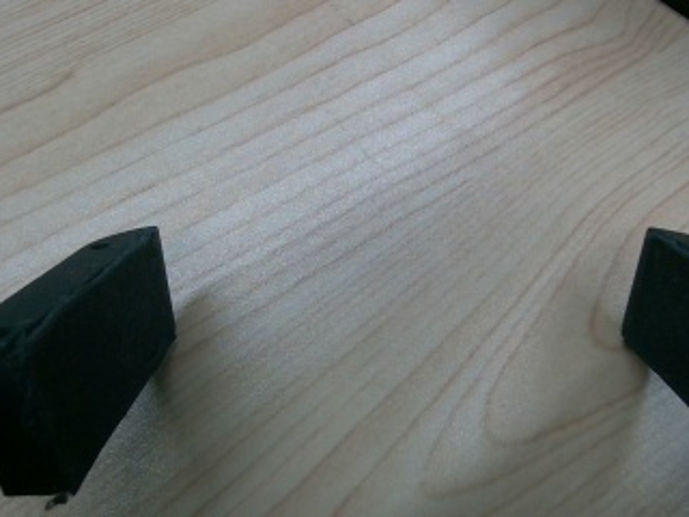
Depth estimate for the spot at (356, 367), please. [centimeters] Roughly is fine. 9 cm from the camera.
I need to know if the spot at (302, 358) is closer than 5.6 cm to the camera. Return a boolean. false
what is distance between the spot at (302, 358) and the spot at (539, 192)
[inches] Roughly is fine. It comes to 3 in.
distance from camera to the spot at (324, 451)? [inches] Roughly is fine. Somewhere near 3 in.
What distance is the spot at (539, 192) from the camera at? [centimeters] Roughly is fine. Approximately 11 cm.
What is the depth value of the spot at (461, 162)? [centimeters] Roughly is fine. Approximately 11 cm.
